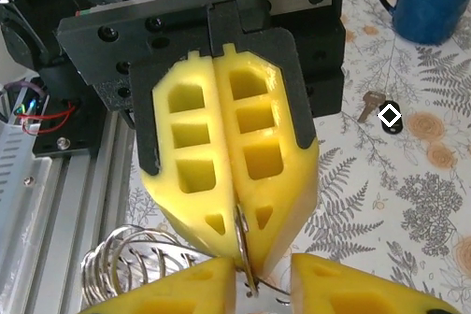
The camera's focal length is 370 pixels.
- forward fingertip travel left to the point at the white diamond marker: 0.307 m
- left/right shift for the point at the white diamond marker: 0.147 m right
